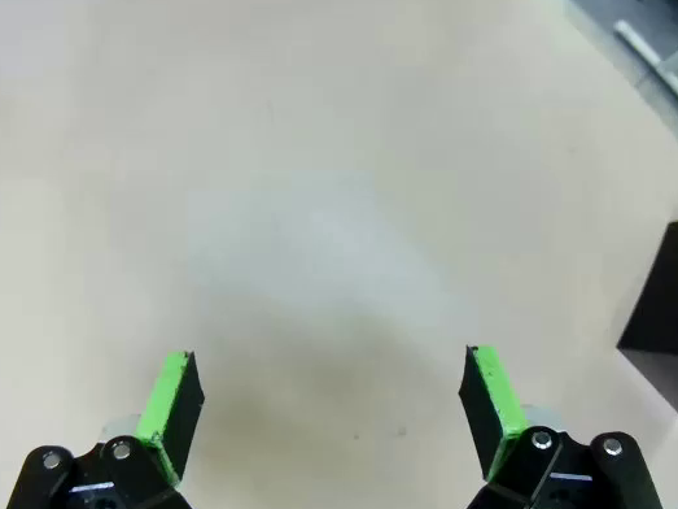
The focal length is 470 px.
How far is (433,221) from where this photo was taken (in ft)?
0.879

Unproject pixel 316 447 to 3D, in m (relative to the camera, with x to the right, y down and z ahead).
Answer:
(-0.011, 0.106, 0.246)

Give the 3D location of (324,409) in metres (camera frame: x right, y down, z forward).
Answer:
(-0.007, 0.084, 0.249)

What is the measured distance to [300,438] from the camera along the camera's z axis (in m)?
0.245

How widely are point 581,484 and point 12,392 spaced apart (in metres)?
0.270

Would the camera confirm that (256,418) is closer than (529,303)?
Yes

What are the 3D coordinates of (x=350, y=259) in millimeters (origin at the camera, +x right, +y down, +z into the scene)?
(6, 2, 257)

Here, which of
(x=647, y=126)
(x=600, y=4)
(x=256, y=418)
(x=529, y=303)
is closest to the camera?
(x=256, y=418)

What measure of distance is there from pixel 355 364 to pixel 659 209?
264mm

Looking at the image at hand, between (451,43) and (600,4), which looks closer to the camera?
(451,43)

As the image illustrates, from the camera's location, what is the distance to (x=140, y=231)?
23.5 centimetres

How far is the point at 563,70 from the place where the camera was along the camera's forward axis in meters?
0.297

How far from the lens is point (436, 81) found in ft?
0.903

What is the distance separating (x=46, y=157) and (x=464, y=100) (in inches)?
9.92

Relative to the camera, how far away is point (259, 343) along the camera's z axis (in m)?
0.244

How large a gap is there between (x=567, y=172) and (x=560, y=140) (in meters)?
0.022

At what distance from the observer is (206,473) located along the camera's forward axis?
233mm

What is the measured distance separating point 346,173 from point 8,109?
0.678 feet

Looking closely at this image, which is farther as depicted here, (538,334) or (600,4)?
(600,4)

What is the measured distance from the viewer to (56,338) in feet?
0.728

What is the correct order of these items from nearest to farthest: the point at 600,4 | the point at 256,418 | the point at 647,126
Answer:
the point at 256,418 < the point at 647,126 < the point at 600,4

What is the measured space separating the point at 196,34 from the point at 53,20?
96 millimetres

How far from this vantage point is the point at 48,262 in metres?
0.224
